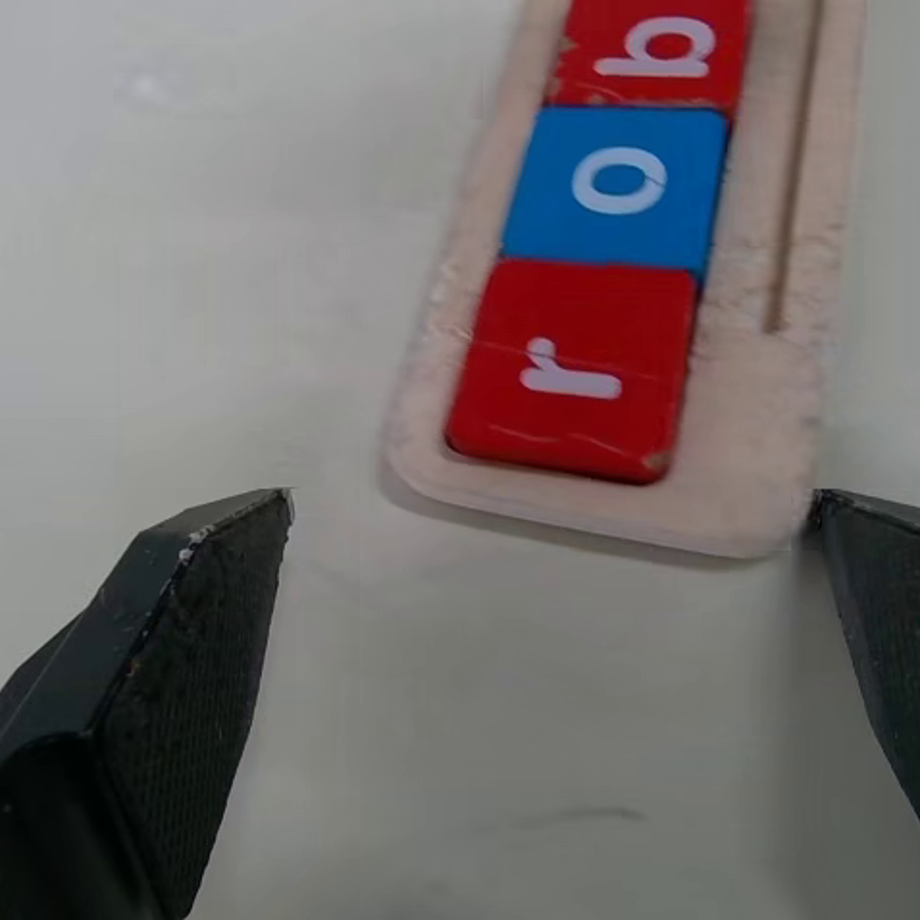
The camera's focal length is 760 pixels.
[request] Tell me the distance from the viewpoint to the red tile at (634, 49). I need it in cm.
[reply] 12.5 centimetres
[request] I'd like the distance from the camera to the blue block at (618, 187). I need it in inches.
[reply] 4.5 inches
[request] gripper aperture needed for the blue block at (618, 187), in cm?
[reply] 3.0 centimetres
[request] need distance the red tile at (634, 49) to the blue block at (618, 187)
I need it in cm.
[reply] 2.9 centimetres
